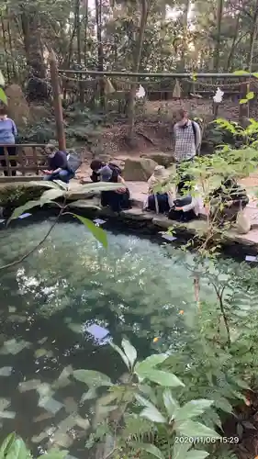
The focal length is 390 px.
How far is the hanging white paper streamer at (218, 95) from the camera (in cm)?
593.8
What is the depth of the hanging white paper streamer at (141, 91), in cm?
644.5
